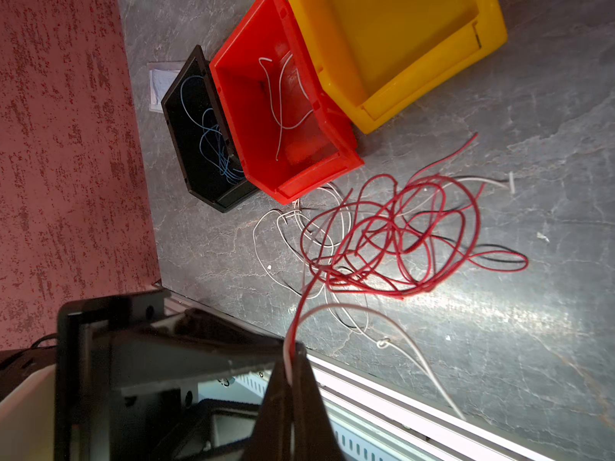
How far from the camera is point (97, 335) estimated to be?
0.341ft

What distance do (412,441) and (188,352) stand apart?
348 millimetres

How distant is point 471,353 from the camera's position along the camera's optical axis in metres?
0.280

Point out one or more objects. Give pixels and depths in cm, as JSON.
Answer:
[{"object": "empty yellow bin", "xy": [431, 75], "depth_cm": 22.2}, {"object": "red bin", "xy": [308, 180], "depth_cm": 30.5}, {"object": "black bin", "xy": [174, 131], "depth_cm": 38.1}]

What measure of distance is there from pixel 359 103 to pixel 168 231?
1.733 ft

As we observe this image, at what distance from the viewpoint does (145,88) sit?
0.544 m

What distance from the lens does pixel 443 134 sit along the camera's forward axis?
25.6 cm

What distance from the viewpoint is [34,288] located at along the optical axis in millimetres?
516

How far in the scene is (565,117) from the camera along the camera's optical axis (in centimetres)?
21.0

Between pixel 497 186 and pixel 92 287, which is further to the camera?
pixel 92 287

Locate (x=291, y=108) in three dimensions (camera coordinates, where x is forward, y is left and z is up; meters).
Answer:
(0.340, 0.022, 0.151)

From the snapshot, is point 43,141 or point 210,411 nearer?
point 210,411

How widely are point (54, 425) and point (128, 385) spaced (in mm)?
34

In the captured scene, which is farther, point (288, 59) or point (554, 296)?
point (288, 59)

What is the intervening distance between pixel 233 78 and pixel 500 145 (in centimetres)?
29.6

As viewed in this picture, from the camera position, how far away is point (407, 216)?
288 millimetres

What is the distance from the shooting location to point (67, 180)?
54.9 cm

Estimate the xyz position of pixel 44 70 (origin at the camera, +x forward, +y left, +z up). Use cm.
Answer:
(50.6, 56.6, 32.1)
